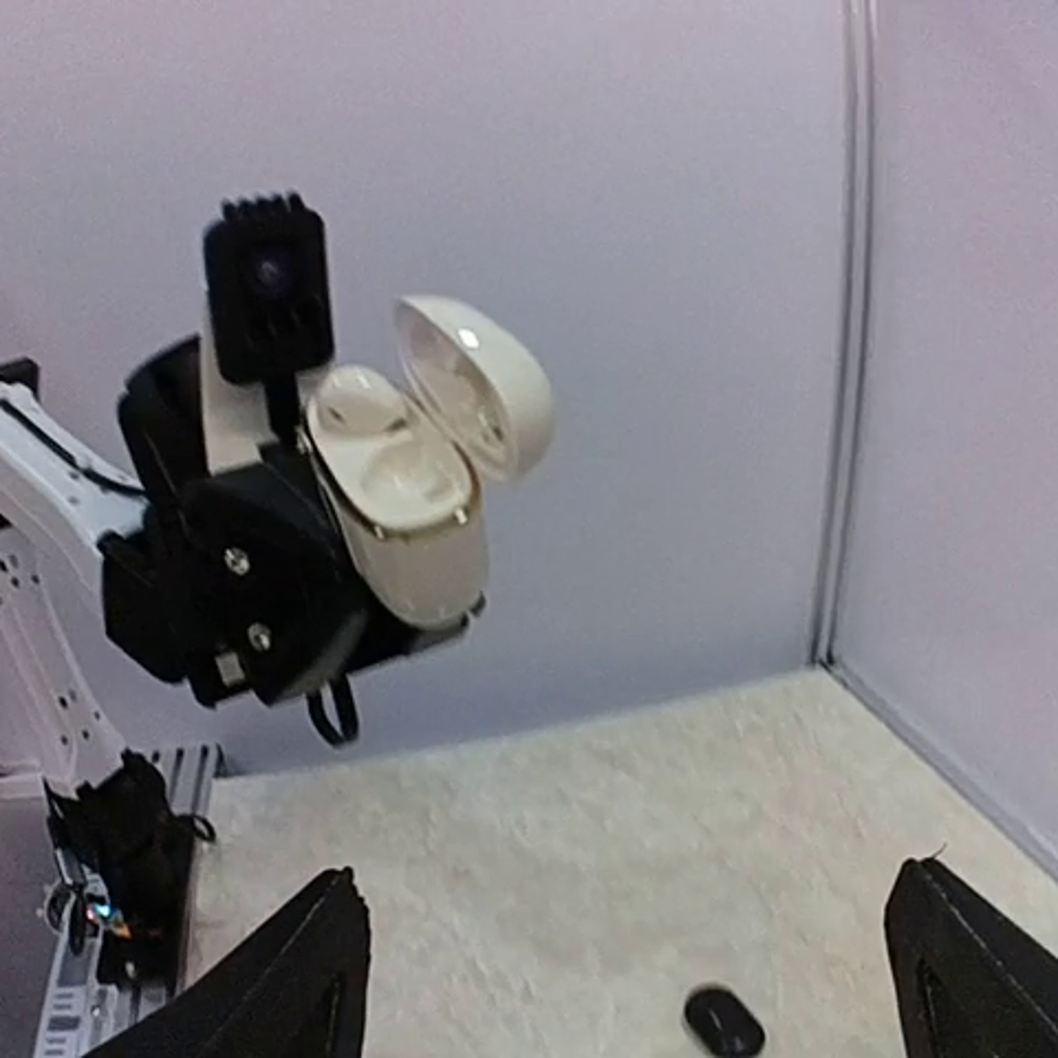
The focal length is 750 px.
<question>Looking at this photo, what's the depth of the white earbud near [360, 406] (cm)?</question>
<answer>Looks like 13.3 centimetres.</answer>
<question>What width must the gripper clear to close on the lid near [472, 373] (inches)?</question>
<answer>Around 0.8 inches, I'd say.</answer>
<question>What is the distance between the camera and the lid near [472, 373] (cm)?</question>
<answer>Depth: 12.7 centimetres.</answer>
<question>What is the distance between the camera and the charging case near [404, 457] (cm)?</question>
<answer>Close to 12.9 centimetres.</answer>
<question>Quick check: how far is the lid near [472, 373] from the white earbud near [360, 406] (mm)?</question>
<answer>Best guess: 24 millimetres.</answer>
